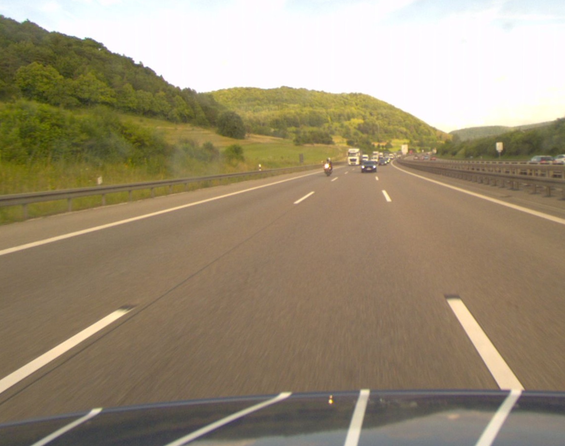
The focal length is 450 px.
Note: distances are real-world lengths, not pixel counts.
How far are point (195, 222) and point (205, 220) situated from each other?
49 centimetres

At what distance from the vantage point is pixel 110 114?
34473 mm

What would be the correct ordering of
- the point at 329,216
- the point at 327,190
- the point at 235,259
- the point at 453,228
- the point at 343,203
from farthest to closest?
the point at 327,190
the point at 343,203
the point at 329,216
the point at 453,228
the point at 235,259

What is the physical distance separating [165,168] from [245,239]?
25896mm

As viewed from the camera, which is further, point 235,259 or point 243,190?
point 243,190

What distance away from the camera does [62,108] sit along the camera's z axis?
87.8 feet

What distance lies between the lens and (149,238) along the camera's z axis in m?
10.9

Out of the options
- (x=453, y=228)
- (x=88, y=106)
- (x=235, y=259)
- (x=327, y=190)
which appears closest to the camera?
(x=235, y=259)

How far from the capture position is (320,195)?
20997mm

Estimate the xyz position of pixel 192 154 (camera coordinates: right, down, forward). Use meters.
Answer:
(-8.30, -6.76, 45.25)

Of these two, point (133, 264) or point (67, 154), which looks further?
point (67, 154)

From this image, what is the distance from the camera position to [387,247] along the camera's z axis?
331 inches

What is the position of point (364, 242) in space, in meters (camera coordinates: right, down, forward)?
(1.71, 0.39, 8.96)

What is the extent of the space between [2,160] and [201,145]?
25664mm

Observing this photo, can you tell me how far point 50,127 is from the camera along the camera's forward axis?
85.8ft

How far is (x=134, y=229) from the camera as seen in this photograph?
1238 cm

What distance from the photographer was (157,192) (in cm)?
2468

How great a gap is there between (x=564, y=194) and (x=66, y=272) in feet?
44.4

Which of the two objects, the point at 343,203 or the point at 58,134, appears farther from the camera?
the point at 58,134

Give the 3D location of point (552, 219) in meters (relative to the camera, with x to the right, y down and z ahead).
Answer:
(6.89, -0.03, 10.39)

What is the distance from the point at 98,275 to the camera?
7545mm

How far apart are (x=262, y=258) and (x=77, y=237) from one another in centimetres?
551

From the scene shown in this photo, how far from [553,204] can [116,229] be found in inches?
504
